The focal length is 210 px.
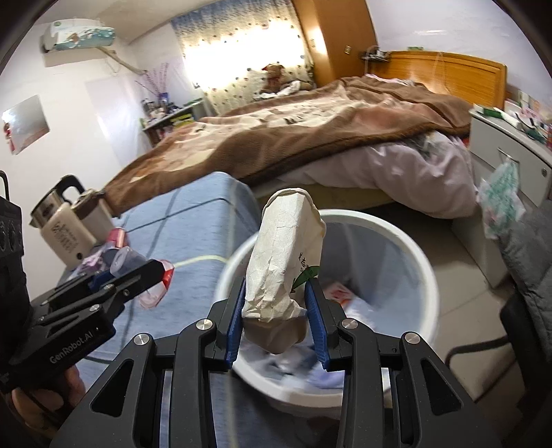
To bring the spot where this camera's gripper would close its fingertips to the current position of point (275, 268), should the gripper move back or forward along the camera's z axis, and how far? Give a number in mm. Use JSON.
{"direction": "back", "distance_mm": 29}

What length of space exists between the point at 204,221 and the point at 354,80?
1.69 m

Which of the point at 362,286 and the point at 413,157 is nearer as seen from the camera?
the point at 362,286

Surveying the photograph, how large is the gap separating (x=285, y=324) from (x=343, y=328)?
3.1 centimetres

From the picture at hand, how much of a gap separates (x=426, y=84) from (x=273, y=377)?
161.5 cm

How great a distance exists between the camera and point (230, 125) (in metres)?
1.25

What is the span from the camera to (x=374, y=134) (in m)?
0.56

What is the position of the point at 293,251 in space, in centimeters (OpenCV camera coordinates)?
(1.0, 1.0, 10.7)

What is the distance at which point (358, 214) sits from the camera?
271 millimetres

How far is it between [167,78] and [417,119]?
113.02 inches

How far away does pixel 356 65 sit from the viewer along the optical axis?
1.42 m

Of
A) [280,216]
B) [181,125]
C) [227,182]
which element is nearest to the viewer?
[280,216]

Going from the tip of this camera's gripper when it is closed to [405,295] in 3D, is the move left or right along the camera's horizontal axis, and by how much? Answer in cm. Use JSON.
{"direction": "right", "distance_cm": 15.8}

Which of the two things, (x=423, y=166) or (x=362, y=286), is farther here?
(x=423, y=166)

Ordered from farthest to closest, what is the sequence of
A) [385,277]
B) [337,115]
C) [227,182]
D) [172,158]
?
[172,158] → [337,115] → [227,182] → [385,277]

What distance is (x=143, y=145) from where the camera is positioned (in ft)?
6.65

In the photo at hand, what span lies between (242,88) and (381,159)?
2.40 m

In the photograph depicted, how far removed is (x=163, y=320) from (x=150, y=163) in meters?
1.01

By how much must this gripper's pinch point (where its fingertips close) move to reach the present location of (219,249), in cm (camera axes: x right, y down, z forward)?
(-8.1, -1.1, 17.4)

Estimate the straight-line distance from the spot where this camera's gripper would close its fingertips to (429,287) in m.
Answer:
0.16

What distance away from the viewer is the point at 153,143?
7.191 ft

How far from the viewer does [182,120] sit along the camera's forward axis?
207.8 centimetres

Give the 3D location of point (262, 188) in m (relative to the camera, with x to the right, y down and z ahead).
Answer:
(-0.036, -0.133, 0.636)

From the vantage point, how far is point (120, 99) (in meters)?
1.55

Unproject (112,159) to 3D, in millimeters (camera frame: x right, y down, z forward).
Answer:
(-1556, -694, 1509)

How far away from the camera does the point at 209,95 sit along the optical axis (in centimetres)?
219.4

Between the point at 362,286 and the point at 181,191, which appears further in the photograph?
the point at 181,191
